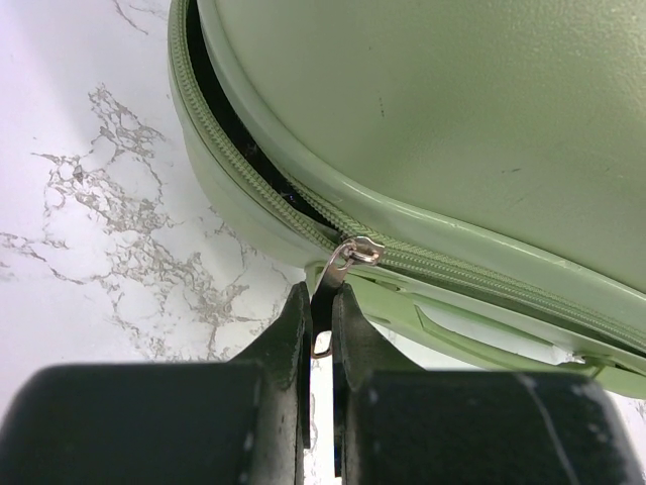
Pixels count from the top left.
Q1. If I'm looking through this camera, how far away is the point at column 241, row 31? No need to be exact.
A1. about 4 in

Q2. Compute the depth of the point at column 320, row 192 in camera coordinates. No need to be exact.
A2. about 5 in

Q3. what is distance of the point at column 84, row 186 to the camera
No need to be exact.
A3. about 9 in

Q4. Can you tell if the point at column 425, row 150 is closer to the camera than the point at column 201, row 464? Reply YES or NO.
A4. NO

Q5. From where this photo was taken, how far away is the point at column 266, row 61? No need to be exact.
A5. about 4 in

